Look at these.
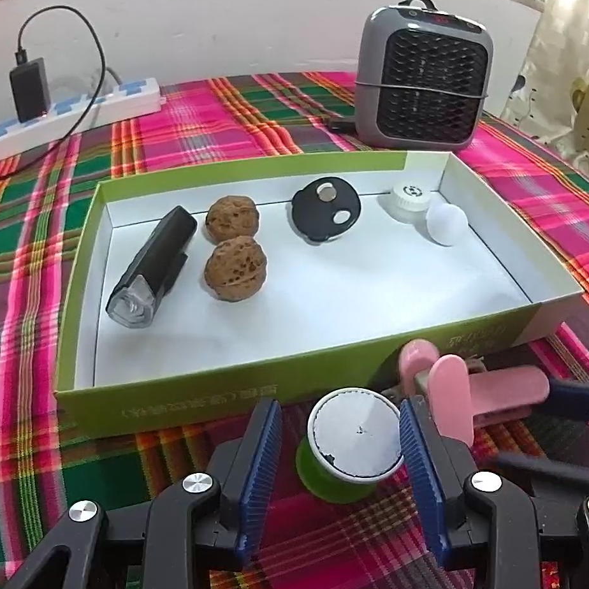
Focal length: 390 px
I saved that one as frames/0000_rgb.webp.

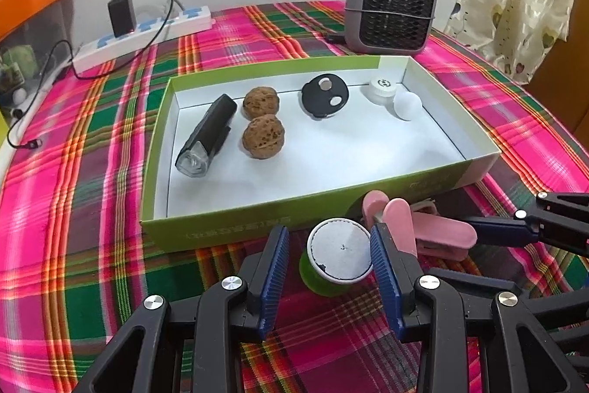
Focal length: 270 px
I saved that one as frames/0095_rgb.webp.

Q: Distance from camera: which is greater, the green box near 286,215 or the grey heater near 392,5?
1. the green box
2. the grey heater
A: 2.
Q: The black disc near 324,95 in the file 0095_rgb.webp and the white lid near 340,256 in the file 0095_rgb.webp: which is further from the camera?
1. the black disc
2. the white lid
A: 1.
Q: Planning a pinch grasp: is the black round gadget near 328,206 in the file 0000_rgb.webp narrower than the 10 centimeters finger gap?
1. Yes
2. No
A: 1.
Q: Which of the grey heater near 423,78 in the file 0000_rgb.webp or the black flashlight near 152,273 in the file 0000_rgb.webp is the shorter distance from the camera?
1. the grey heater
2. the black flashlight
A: 2.
